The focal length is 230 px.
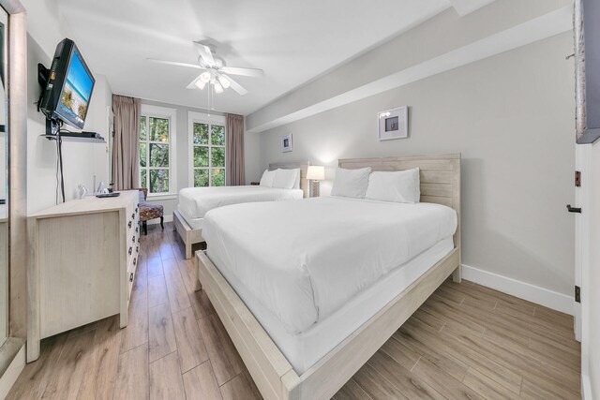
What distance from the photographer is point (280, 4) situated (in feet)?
6.40

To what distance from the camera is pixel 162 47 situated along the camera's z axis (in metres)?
2.59

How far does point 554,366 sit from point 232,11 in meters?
3.41

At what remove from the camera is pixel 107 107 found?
134 inches

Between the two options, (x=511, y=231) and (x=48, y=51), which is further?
(x=511, y=231)

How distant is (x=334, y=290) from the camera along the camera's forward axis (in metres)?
0.97

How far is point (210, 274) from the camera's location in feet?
5.42

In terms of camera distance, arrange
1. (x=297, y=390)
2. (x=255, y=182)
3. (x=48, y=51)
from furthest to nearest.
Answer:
(x=255, y=182)
(x=48, y=51)
(x=297, y=390)

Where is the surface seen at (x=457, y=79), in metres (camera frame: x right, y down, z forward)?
(1.60, -1.23, 2.31)

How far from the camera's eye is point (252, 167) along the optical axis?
19.8ft

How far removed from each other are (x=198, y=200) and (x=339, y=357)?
2601 millimetres

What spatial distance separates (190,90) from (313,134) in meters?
2.27

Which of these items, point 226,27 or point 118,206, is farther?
point 226,27

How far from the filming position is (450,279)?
2.36 meters

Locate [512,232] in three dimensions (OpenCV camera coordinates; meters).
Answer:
(1.92, 0.30, 2.05)

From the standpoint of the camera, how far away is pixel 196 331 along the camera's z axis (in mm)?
1576

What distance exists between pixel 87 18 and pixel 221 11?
50.7 inches

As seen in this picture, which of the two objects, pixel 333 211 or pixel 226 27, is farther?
pixel 226 27

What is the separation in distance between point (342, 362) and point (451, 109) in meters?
2.56

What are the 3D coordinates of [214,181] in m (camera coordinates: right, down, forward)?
(-2.09, -0.46, 5.54)

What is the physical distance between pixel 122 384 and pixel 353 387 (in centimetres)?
119

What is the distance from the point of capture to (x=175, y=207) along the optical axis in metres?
5.02

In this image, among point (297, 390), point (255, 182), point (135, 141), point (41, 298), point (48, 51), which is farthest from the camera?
point (255, 182)
